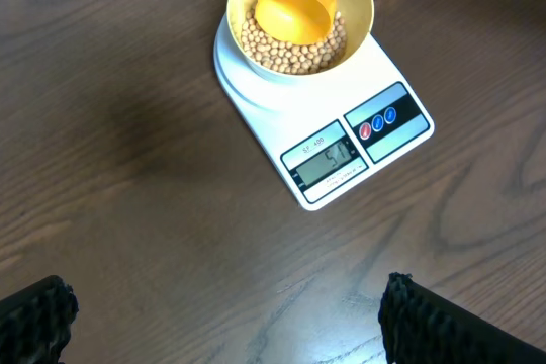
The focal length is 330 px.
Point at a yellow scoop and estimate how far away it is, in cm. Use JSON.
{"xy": [295, 20], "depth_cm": 28.8}
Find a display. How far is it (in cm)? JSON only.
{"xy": [330, 160], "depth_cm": 31.1}
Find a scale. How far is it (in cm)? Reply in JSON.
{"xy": [334, 127], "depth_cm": 31.2}
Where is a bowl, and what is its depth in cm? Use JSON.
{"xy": [356, 24], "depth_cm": 28.6}
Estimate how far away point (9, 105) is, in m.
0.356
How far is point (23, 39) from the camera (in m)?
0.369
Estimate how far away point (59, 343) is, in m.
0.091
